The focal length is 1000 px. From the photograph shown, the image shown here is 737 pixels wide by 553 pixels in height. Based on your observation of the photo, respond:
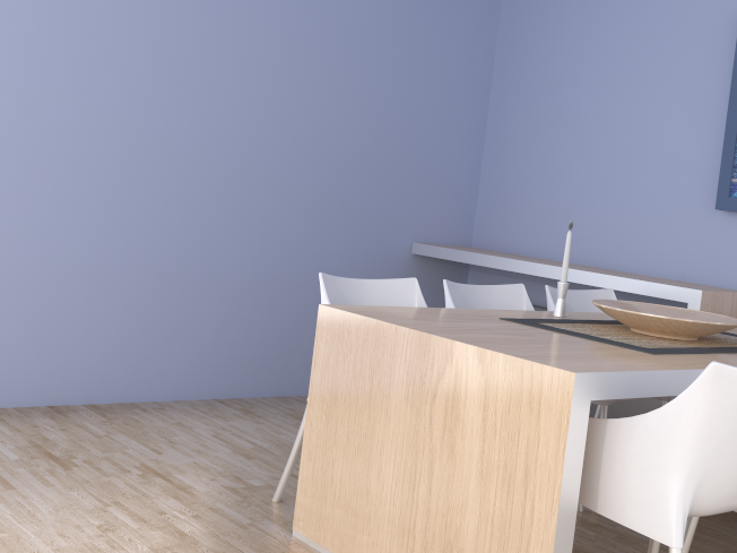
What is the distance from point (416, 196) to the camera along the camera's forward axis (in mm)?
5542

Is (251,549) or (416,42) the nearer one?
(251,549)

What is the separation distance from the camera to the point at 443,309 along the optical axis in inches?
133

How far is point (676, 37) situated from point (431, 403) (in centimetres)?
295

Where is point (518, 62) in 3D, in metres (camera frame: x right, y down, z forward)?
(0.85, -1.21, 5.63)

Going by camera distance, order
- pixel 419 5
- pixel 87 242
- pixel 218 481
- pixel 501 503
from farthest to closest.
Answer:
pixel 419 5
pixel 87 242
pixel 218 481
pixel 501 503

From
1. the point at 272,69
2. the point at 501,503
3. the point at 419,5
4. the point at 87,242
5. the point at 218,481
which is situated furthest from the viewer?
the point at 419,5

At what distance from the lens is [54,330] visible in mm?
4348

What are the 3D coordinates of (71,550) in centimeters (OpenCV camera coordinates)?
(-82, 75, 281)

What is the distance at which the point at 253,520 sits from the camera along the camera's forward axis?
3227mm

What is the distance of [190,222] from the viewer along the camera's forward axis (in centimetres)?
469

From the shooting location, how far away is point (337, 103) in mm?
5116

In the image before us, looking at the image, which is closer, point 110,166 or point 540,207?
point 110,166

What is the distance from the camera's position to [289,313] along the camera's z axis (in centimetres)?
511

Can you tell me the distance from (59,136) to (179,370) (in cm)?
123

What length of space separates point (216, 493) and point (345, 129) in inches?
91.1

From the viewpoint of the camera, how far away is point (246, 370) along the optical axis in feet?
16.4

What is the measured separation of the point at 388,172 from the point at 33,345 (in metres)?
2.07

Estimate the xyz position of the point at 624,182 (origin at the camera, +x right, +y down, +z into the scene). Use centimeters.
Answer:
(129, -48, 504)

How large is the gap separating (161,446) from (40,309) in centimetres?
86

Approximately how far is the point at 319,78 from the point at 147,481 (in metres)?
2.35

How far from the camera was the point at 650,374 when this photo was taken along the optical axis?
2495 mm

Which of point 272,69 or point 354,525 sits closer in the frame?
point 354,525
